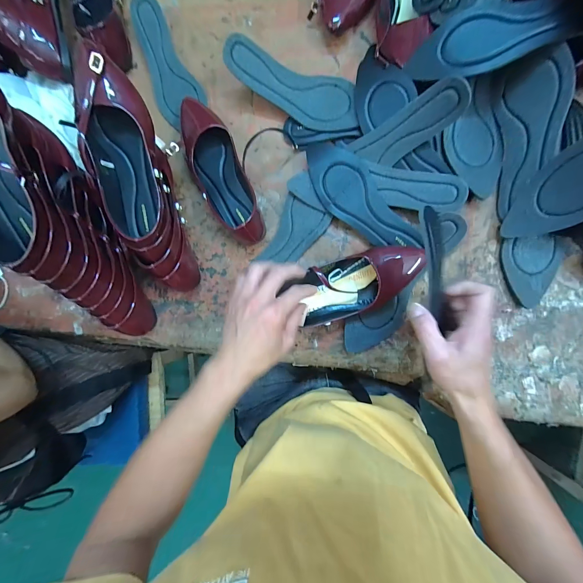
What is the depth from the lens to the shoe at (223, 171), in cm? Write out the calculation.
Edge pixels: (187, 97), (248, 244)
Actual size across the line of sight: about 25.8 cm
Size in pixels = sqrt((248 - 187)^2 + (244 - 97)^2) = 159 px
Focal length: about 280 px
Distance from the camera = focal length * actual size / size in pixels = 280 * 25.8 / 159 = 45.4 cm
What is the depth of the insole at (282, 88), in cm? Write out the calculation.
Edge pixels: (223, 59), (356, 116)
Actual size across the line of sight: about 22.8 cm
Size in pixels = sqrt((356 - 223)^2 + (116 - 59)^2) = 145 px
Distance from the camera = focal length * actual size / size in pixels = 280 * 22.8 / 145 = 44.0 cm
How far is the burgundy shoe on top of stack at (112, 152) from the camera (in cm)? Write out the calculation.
Edge pixels: (91, 41), (127, 239)
Actual size across the line of sight: about 26.9 cm
Size in pixels = sqrt((127 - 91)^2 + (239 - 41)^2) = 201 px
Distance from the camera = focal length * actual size / size in pixels = 280 * 26.9 / 201 = 37.5 cm
